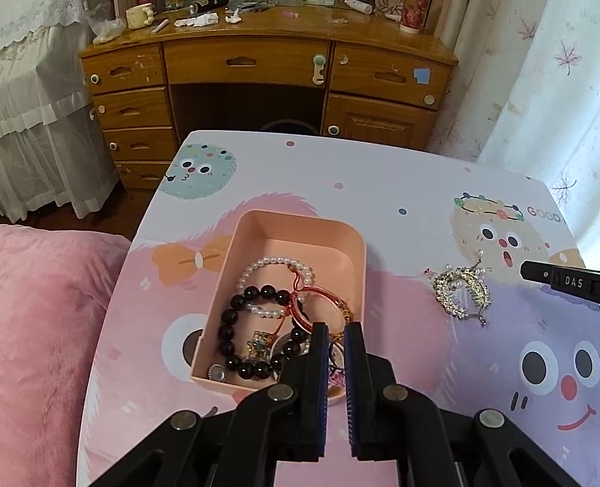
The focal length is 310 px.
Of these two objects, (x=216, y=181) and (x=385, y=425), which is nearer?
(x=385, y=425)

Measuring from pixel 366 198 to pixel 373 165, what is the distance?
0.241 feet

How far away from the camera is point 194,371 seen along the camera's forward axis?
0.217 meters

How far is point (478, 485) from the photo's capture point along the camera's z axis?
46 millimetres

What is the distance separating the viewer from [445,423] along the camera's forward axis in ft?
0.212

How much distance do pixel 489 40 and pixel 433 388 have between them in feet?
2.468

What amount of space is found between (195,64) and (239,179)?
60.8 centimetres

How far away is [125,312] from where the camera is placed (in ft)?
0.948

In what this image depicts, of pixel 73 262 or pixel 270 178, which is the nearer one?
pixel 270 178

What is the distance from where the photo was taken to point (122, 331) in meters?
0.276

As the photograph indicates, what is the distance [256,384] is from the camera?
244 mm

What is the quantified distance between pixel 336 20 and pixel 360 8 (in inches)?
10.37

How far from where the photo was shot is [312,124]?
4.029ft

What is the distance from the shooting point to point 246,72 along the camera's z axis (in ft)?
2.569

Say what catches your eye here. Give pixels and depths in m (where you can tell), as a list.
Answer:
- pink-red charm [336, 376]
- pink rectangular tray [299, 223]: 0.321 m

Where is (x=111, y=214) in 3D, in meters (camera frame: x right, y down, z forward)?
(-0.832, -0.135, 1.185)

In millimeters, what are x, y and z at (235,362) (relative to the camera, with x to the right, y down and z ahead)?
(-57, 102, 252)

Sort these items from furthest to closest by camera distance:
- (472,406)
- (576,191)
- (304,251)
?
(576,191)
(304,251)
(472,406)
